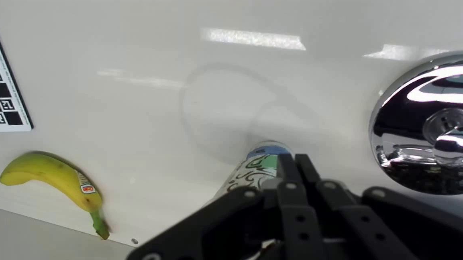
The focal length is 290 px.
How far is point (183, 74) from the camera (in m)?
0.316
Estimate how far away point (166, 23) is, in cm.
29.4
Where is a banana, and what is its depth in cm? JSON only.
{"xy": [61, 178], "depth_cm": 42.5}
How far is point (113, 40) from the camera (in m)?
0.321
